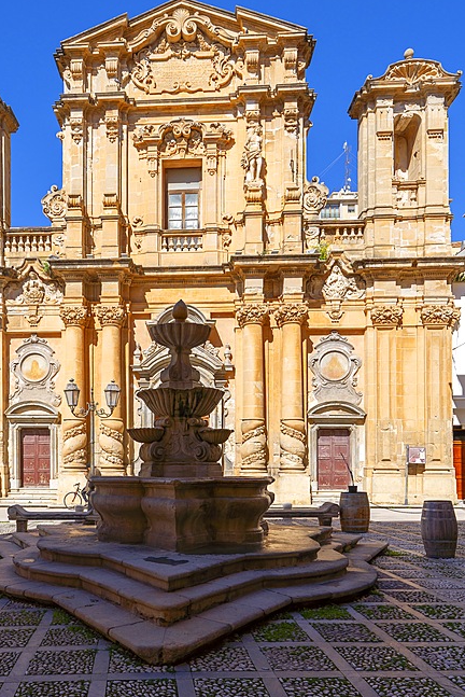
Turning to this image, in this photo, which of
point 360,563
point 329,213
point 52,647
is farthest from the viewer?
point 329,213

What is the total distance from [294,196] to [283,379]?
6030 mm

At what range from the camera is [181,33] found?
21.8 metres

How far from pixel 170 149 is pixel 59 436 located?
10690 millimetres

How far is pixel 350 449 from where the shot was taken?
21.8m

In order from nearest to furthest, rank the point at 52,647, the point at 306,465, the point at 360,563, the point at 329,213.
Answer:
the point at 52,647 < the point at 360,563 < the point at 306,465 < the point at 329,213

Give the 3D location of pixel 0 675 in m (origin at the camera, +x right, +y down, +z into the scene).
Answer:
(-2.12, 2.96, 6.04)

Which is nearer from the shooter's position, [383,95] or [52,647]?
[52,647]

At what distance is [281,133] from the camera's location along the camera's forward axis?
70.5 feet

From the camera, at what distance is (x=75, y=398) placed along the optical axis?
1991 centimetres

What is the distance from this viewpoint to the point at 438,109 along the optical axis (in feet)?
70.3

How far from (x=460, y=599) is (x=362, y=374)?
42.8 ft

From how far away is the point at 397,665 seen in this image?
6.50m

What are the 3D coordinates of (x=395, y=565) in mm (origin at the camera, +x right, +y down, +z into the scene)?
(2661, 3523, 11287)

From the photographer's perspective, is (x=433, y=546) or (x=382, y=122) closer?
(x=433, y=546)

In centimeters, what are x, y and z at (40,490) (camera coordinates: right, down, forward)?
(-640, 468, 2153)

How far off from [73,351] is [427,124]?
1402 cm

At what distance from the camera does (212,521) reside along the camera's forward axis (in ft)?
29.9

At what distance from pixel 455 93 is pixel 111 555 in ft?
63.4

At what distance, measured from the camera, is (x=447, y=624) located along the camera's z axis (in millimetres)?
7915

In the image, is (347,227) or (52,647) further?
(347,227)

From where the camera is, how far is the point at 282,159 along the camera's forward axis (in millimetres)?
21462

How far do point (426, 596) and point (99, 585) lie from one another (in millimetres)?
4347
